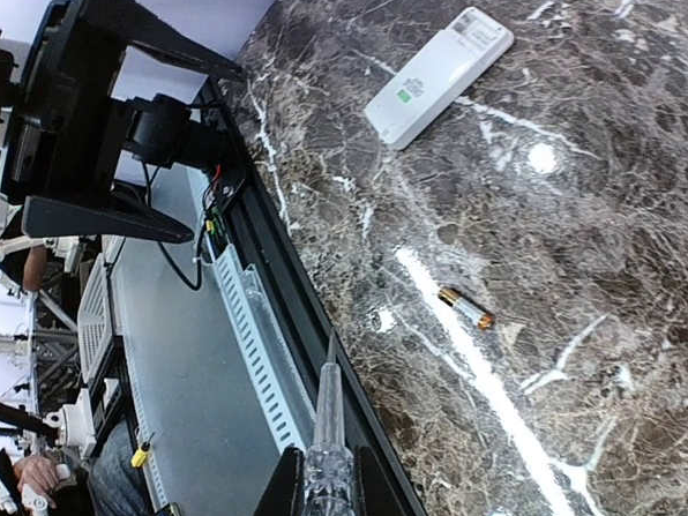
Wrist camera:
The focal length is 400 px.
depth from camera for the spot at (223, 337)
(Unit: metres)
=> Approximately 0.448 metres.
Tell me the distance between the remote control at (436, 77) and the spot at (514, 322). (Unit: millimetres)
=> Approximately 192 millimetres.
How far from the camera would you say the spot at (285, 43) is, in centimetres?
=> Approximately 47.6 centimetres.
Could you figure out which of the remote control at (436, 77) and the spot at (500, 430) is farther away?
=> The remote control at (436, 77).
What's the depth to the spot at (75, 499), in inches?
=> Approximately 28.0 inches.
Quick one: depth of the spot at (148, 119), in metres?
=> Approximately 0.403 metres.
